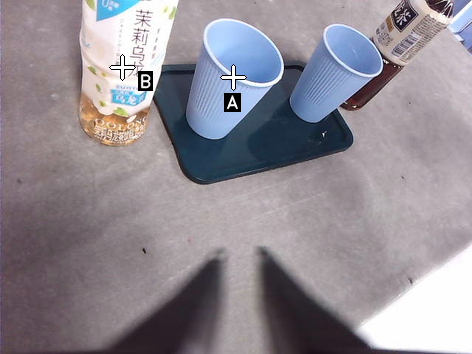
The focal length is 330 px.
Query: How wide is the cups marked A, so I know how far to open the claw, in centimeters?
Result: about 7.5 cm
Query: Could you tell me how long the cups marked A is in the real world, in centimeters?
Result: about 12.2 cm
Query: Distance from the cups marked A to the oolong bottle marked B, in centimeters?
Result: about 9.3 cm
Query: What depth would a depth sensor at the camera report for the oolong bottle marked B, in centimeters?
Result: about 24.9 cm
